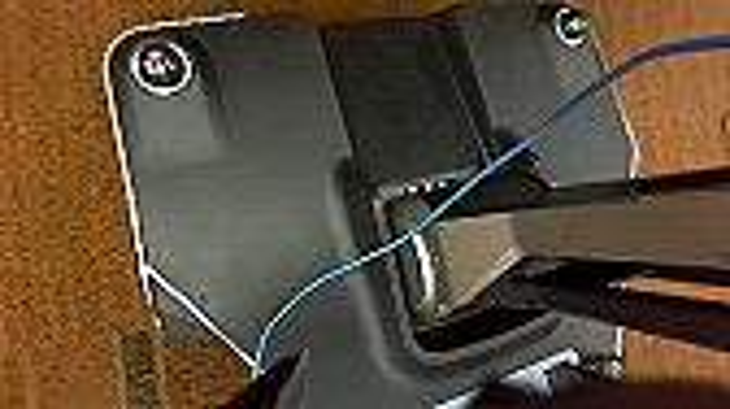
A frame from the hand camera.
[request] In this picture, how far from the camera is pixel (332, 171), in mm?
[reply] Pixel (332, 171) sits about 412 mm away.
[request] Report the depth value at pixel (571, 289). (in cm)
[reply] 25.2 cm from the camera.
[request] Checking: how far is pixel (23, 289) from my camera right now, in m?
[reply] About 0.571 m from the camera.
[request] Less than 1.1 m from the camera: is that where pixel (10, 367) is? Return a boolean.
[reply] true
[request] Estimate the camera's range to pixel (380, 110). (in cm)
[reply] Its depth is about 48.2 cm.
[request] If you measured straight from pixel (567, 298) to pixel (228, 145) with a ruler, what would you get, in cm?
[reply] The distance is about 32.6 cm.
